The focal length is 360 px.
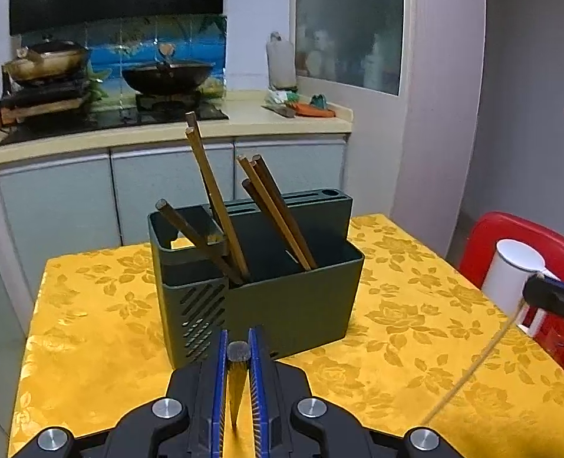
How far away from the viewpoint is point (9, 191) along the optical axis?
2.766 feet

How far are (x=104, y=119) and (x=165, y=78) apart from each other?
9.43 inches

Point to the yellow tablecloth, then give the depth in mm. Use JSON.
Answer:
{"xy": [128, 330], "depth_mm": 401}

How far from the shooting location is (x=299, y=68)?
148.9cm

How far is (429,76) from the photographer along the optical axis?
87.1cm

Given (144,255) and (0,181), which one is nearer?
(144,255)

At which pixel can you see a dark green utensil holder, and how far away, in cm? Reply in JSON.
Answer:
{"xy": [263, 289], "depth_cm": 32.8}

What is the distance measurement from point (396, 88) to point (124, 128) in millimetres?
774

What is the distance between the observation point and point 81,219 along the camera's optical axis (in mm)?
971

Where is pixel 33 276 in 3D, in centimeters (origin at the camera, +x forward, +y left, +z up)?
(98.7, 81.2, -15.0)

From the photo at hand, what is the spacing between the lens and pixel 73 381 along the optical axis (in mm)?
318

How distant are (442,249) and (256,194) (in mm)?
1090

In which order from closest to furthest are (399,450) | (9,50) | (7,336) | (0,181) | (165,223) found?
(399,450) → (165,223) → (0,181) → (7,336) → (9,50)

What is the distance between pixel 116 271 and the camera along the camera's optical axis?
0.508m

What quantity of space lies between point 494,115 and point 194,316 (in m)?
2.327

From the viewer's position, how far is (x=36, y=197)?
0.885m

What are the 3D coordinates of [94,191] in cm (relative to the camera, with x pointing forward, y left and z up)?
(95.4, 53.9, 11.5)

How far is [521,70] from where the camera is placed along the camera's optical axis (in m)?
1.666

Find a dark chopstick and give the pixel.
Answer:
(237, 392)

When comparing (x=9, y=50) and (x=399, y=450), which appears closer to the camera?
(x=399, y=450)
